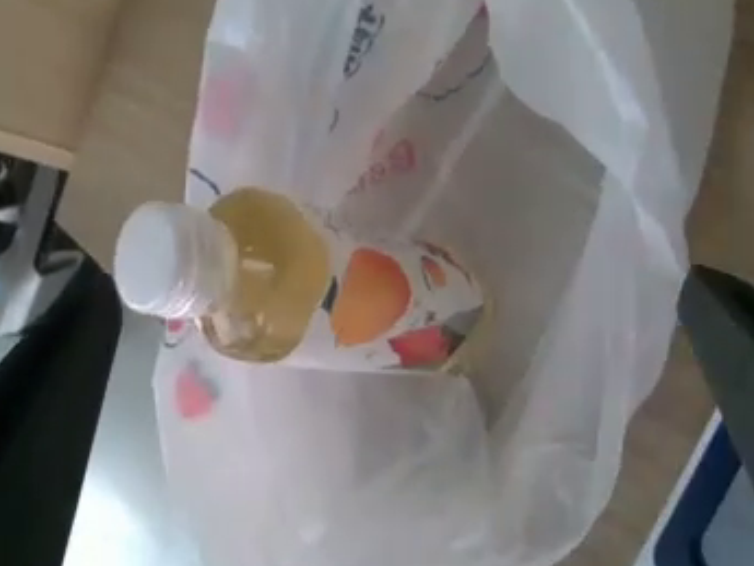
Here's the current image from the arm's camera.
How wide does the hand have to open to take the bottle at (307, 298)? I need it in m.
I'd put it at 0.058 m.
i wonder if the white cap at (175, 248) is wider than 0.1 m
No.
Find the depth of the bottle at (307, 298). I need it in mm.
I'd say 273 mm.
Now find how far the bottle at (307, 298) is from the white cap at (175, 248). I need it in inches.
Somewhere around 2.2 in.
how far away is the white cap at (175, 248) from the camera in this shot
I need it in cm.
I'd estimate 23.9 cm.
